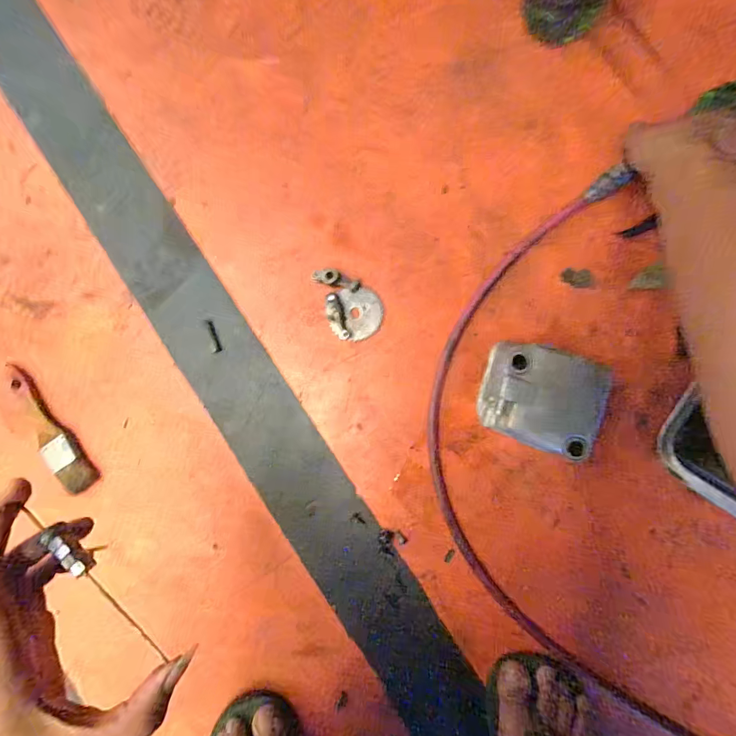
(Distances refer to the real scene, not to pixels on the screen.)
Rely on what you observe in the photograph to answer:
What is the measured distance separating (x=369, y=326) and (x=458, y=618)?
1.091ft

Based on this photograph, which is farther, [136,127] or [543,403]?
[136,127]

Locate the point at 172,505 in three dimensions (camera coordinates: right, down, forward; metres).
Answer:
(-0.226, 0.159, 0.446)

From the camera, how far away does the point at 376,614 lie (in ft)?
1.43

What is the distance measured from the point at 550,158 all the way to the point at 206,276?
1.365 feet

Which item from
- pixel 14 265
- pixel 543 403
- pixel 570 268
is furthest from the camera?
pixel 14 265

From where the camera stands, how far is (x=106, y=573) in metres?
0.44

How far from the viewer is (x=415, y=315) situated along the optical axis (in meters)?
0.44

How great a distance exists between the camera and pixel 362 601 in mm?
437

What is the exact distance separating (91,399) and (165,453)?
0.11m

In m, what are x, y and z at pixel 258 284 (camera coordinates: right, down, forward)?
(-0.126, -0.097, 0.447)

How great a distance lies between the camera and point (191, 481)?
447 millimetres

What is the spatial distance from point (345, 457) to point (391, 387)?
94 millimetres

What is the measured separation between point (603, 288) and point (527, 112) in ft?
0.72

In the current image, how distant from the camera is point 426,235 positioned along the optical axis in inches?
17.39

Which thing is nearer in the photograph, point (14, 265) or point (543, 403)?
point (543, 403)

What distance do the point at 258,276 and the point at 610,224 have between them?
0.39 metres

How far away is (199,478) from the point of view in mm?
446

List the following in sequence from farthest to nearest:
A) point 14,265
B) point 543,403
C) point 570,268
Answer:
point 14,265 > point 570,268 > point 543,403

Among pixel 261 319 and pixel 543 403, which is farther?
pixel 261 319

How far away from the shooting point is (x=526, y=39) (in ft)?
1.44

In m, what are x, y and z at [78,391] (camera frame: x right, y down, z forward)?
(-0.344, 0.028, 0.460)

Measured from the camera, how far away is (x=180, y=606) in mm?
456
